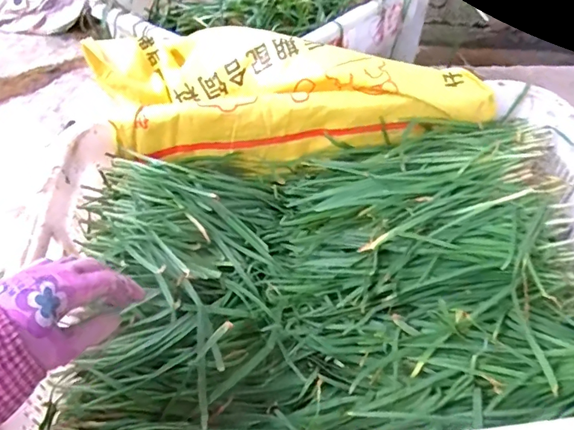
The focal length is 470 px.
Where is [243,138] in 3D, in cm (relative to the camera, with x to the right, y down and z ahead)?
(-6.2, -10.9, 66.4)

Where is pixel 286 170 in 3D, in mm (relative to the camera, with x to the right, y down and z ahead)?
(-1, -67, 714)

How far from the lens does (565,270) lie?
56.6 centimetres

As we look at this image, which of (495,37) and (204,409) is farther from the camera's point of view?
(495,37)

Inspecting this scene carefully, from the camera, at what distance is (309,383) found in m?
0.51

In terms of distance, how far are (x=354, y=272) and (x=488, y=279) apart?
0.520 feet

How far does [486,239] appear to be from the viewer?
1.860 ft

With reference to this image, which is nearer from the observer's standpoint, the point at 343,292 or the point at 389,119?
the point at 343,292

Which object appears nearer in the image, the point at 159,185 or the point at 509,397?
the point at 509,397

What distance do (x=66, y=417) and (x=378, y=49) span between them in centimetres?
88.5

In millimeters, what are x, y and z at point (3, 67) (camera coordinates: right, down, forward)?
(-921, -480, 1527)

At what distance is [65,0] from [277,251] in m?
1.48

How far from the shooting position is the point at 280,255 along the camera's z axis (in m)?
0.61

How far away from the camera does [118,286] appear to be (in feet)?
1.24

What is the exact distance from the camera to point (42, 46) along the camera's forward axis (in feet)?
5.19

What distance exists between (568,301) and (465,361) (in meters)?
0.16

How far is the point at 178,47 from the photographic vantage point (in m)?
0.78

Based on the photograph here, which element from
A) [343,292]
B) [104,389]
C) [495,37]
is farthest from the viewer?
[495,37]

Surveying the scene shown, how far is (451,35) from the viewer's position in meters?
1.62

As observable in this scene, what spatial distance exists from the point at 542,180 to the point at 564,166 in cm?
3.4

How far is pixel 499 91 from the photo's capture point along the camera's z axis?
0.66 m

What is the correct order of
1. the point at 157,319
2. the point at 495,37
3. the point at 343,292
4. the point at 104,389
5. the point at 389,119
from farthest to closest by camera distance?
1. the point at 495,37
2. the point at 389,119
3. the point at 343,292
4. the point at 157,319
5. the point at 104,389

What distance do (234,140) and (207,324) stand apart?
10.89 inches
